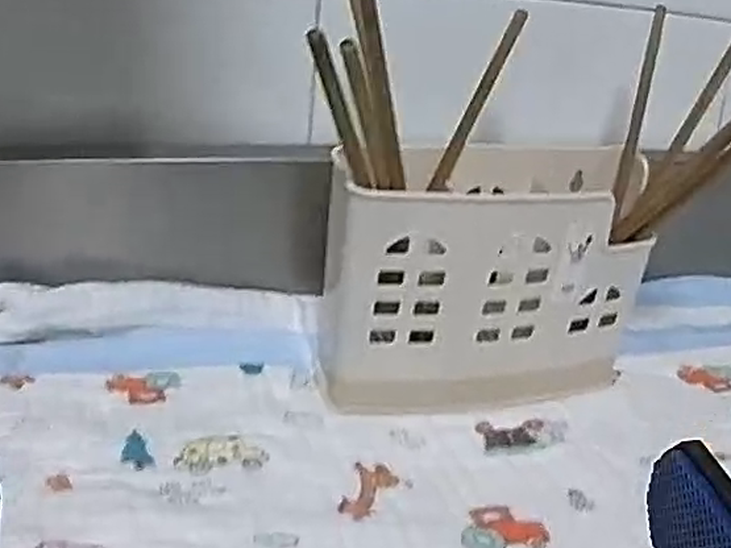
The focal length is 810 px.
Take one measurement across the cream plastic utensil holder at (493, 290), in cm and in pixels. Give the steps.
Physical size ≈ 15.7 cm
Edge pixels: (486, 146), (486, 407)
Size in pixels = 407 - 146 = 261 px
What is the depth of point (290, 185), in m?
0.517
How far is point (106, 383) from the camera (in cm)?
46.7
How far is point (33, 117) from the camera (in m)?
0.498
